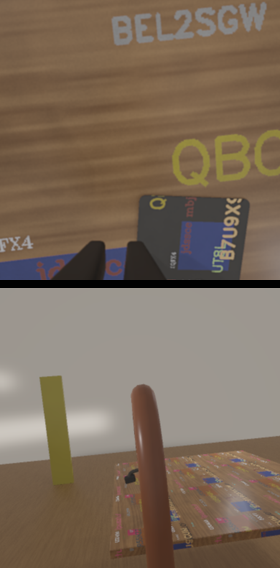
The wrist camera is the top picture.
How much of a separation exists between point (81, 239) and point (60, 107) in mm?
64

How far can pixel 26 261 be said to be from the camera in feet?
0.463

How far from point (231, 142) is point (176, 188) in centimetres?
3.3

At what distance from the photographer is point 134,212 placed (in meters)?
0.138

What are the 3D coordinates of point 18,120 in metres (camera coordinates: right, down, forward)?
(-0.053, -0.009, 0.128)

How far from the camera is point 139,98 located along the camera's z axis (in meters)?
0.127

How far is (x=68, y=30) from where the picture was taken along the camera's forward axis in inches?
4.76

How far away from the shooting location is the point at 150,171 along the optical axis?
0.134 meters

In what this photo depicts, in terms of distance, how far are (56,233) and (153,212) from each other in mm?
48

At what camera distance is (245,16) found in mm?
122

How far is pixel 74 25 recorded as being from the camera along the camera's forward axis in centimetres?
12.1

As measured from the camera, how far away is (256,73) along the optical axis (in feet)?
0.417

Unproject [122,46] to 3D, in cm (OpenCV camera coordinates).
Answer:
(-0.7, -4.0, 12.3)

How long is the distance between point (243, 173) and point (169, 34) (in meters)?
0.073

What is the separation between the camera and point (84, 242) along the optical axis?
0.460ft

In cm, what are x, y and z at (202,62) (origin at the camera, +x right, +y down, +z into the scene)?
(2.7, -3.4, 12.5)
